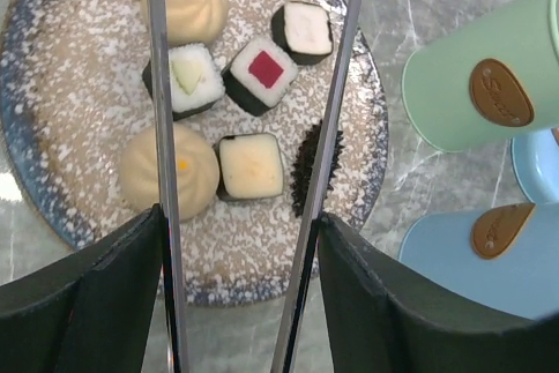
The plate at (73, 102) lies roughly 17.0 cm from the fingertips.
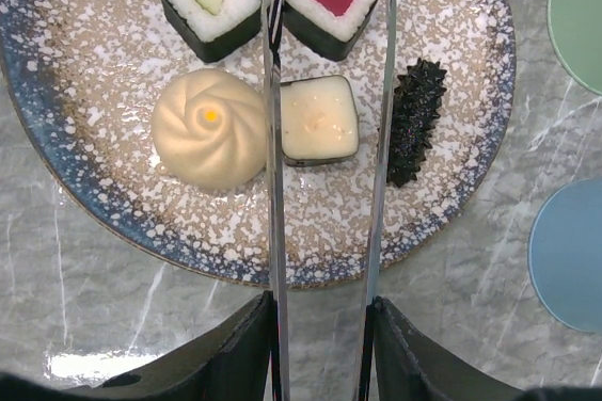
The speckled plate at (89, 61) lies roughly 18.2 cm from the fingertips.
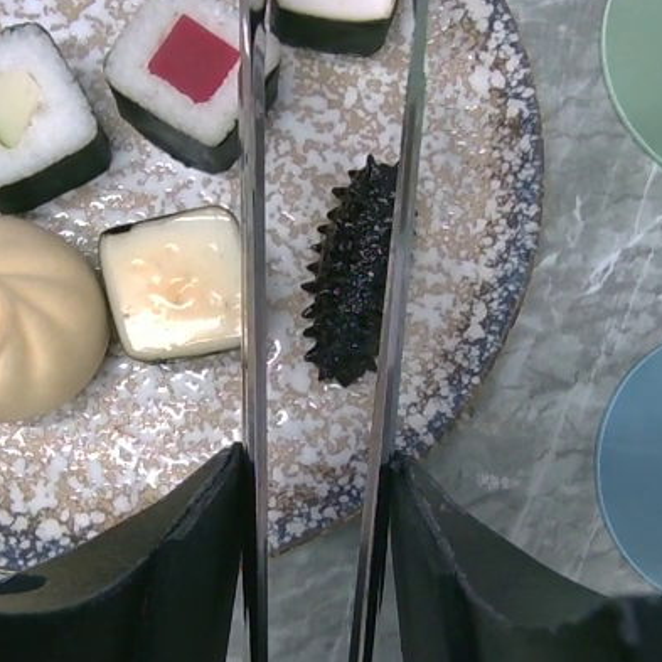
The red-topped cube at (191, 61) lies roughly 12.8 cm from the fingertips.
